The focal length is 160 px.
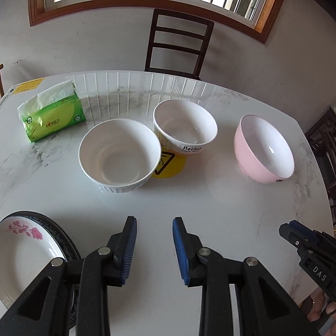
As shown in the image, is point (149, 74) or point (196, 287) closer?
point (196, 287)

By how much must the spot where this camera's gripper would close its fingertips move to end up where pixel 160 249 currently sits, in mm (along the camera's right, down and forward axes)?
(2, 76, 84)

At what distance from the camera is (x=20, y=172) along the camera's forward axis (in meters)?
0.210

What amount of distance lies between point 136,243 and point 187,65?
110.1cm

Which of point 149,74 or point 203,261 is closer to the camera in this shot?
point 203,261

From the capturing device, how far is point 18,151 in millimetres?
229

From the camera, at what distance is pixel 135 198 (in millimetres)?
242

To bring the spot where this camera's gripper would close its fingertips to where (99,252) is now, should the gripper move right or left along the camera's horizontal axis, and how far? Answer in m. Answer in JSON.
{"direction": "left", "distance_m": 0.023}

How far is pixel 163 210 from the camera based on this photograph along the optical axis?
243mm

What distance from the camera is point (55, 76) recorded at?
38.0 cm

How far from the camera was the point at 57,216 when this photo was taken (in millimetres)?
197

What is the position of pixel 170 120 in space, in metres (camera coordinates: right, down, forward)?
(0.005, -0.093, 0.303)

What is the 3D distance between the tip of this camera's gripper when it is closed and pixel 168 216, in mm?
117

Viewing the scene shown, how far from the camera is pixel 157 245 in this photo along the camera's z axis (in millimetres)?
213

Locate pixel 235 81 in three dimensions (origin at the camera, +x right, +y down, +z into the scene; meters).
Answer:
(0.543, -0.688, 1.043)

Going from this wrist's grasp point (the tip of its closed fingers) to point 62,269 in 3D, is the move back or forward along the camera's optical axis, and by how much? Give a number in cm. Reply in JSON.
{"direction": "back", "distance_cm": 7.6}

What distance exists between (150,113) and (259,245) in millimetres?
363

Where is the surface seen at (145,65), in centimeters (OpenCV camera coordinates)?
(-13.7, -68.6, 88.8)

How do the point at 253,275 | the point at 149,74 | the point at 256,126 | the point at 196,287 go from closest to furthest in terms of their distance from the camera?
the point at 253,275 → the point at 196,287 → the point at 256,126 → the point at 149,74

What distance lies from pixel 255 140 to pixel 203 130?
0.135m

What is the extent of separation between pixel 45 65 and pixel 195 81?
1049 millimetres

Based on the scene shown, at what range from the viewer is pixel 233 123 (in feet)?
1.301

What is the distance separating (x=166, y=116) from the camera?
29.3 cm

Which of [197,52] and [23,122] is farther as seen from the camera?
[197,52]

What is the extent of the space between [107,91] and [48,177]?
26.5cm

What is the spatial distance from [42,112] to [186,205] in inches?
12.76

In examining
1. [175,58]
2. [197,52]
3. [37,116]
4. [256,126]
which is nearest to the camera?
[37,116]
